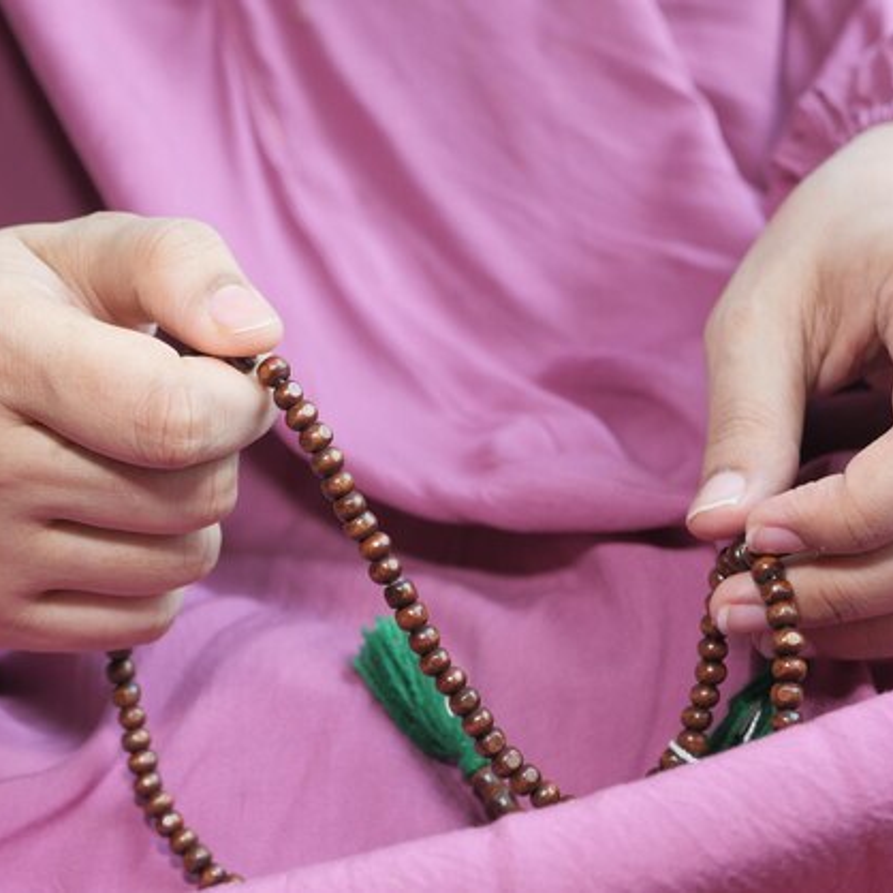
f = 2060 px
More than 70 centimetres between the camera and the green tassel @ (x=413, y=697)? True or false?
False

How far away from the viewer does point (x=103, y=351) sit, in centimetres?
42.3 centimetres

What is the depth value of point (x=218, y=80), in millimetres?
585 millimetres

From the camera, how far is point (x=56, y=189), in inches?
23.5 inches

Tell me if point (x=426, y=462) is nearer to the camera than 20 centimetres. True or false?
False

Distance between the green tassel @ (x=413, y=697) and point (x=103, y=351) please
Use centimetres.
11.7 centimetres

